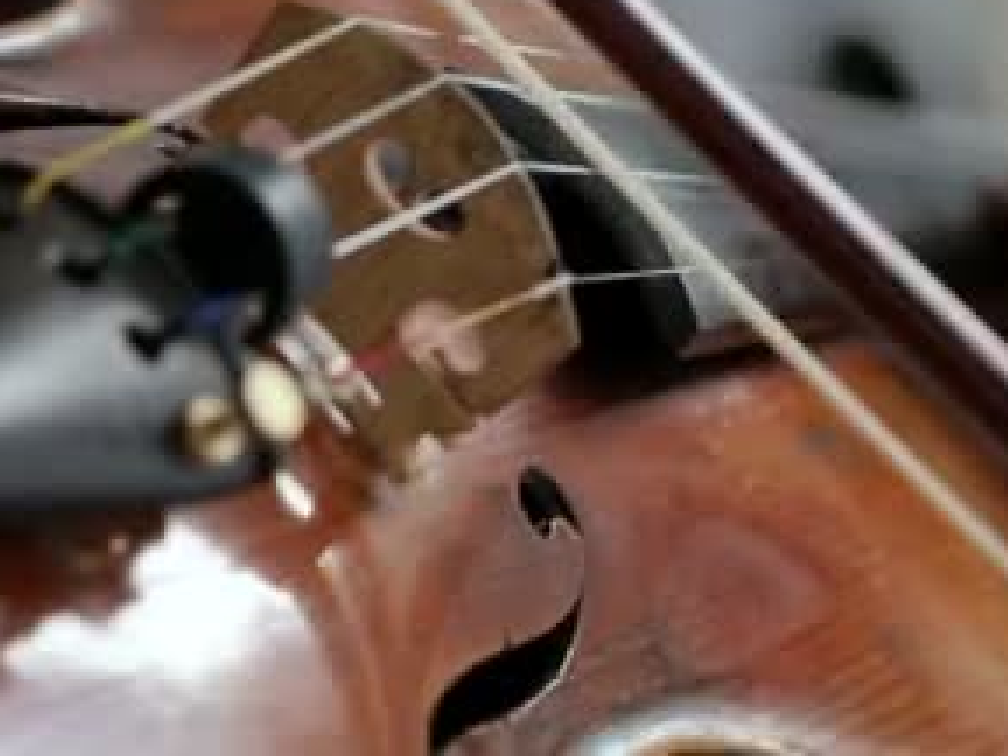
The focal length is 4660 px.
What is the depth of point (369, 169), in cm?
40.8
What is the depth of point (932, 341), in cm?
42.1
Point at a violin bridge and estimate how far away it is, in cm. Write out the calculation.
Location: (411, 232)
Edge pixels: (313, 8), (488, 414)
Size in pixels = sqrt((488 - 313)^2 + (414 - 8)^2) = 442 px
Physical size: about 3.9 cm
Distance from the camera = focal length * physical size / size in pixels = 4660 * 3.9 / 442 = 41.1 cm
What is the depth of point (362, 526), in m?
0.394
